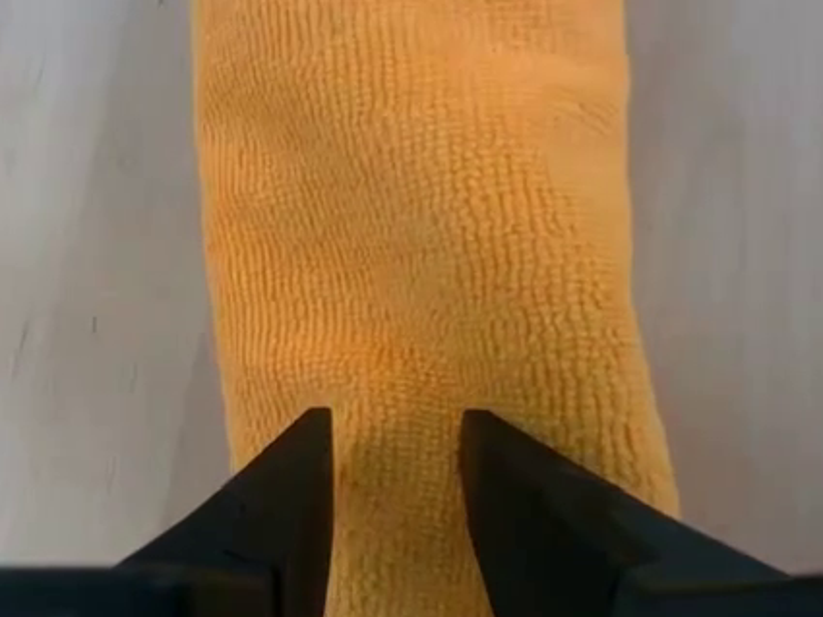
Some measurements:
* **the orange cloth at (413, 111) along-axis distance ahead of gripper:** 2.6 cm
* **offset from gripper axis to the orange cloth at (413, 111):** 0.5 cm right, then 5.5 cm up
